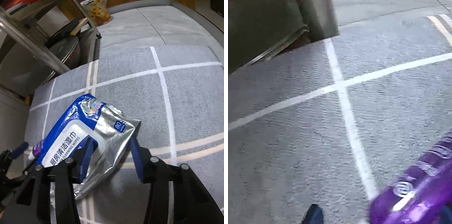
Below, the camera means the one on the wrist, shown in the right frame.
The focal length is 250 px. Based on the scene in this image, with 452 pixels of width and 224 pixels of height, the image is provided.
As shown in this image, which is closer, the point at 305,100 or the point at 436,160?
the point at 436,160

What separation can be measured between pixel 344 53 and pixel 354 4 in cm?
62.8

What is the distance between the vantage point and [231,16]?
0.382 m

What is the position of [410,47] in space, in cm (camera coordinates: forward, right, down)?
(22.4, 6.4, -6.2)

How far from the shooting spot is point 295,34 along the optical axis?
0.288 m

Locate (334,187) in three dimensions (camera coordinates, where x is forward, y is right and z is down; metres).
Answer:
(0.153, -0.004, 0.047)

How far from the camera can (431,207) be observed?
0.365 ft

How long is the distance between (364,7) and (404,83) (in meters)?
0.646

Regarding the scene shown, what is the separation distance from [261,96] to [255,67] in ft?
0.166

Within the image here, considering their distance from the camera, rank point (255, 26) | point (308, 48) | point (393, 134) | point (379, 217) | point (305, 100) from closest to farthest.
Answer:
point (379, 217)
point (393, 134)
point (305, 100)
point (308, 48)
point (255, 26)

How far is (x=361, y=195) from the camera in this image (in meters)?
0.146

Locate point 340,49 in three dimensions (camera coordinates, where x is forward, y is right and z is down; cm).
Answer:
(24.0, -0.1, -6.1)

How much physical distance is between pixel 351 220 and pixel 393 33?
185mm

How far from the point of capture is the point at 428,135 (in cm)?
16.2

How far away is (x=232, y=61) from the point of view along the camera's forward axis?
283 mm

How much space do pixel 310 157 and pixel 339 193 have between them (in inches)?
1.36

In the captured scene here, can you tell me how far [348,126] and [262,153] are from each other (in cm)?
6.9

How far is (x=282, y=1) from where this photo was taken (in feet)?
1.177

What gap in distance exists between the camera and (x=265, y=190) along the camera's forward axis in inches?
6.37

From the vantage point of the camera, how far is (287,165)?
0.171 metres

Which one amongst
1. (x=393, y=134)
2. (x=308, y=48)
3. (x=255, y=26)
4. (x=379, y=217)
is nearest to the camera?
(x=379, y=217)

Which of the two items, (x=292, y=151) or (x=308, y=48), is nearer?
(x=292, y=151)

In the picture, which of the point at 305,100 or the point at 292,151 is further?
the point at 305,100
